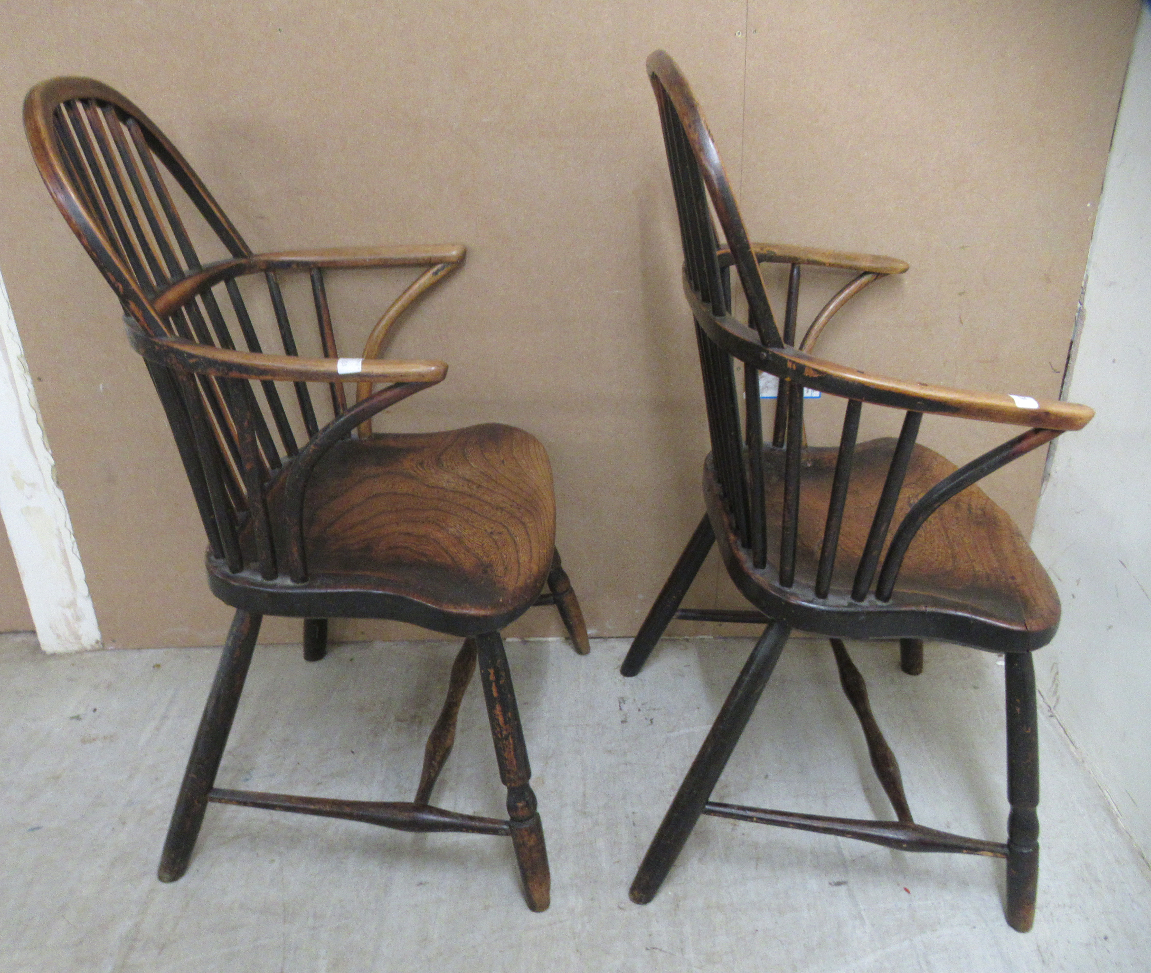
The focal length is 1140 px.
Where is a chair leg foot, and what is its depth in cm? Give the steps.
Pixel: (515, 770)
Edges: (487, 632), (542, 911)
Size in the image = √((542 - 487)² + (911 - 632)²) = 284 px
Physical size ≈ 35.6 cm
Distance = focal length × physical size / size in the image = 1140 × 35.6 / 284 = 142.9 cm
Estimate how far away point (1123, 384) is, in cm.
162.2
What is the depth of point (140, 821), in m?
1.636
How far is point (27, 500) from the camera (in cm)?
187.9
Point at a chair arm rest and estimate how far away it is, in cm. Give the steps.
Pixel: (279, 364)
Edges: (131, 343), (442, 378)
Size in the image = √((442 - 131)² + (378 - 343)²) = 313 px
Physical size ≈ 33.9 cm
Distance = focal length × physical size / size in the image = 1140 × 33.9 / 313 = 123.5 cm
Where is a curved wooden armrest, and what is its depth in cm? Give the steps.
Pixel: (880, 383)
Edges: (698, 321), (1084, 425)
Size in the image = √((1084 - 698)² + (425 - 321)²) = 400 px
Physical size ≈ 42.1 cm
Distance = focal length × physical size / size in the image = 1140 × 42.1 / 400 = 120.0 cm
